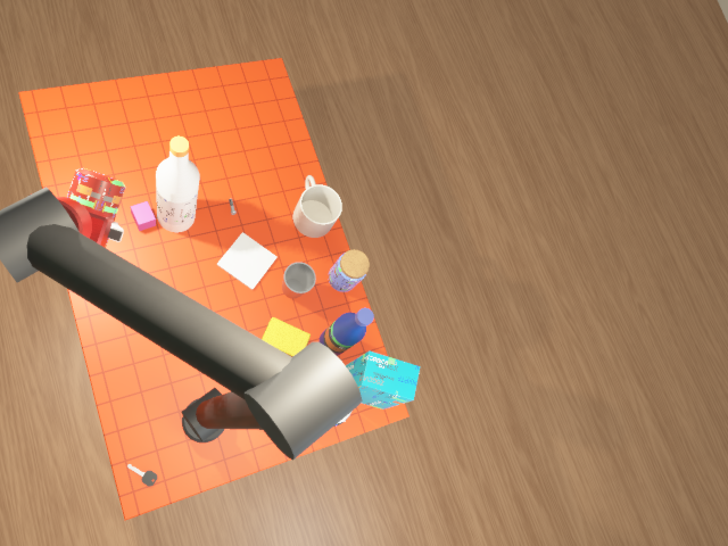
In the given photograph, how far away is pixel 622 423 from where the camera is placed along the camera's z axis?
2214 mm

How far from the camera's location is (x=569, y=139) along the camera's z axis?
8.342ft

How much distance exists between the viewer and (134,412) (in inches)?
44.90

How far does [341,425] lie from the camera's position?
1.248 metres

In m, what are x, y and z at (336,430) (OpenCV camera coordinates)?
(-0.056, 0.316, 1.242)

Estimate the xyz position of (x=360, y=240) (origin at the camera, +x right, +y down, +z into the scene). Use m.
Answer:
(-0.015, -0.110, 2.125)

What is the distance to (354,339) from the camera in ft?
3.777

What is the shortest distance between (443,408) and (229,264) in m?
1.035

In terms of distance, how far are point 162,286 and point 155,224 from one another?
0.788m

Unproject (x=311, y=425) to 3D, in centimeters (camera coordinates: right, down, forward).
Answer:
(-3.9, 11.2, 45.4)

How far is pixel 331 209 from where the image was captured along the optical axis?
1.370 meters

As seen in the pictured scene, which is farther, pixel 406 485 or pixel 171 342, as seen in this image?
pixel 406 485

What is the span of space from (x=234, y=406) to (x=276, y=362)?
0.636 feet

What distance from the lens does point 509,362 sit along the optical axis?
7.067 ft

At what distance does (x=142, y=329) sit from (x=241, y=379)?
99 mm

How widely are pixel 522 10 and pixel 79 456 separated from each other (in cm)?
240.7

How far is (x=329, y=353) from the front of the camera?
0.473 meters

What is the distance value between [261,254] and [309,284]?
130mm

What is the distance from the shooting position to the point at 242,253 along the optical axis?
1.289m
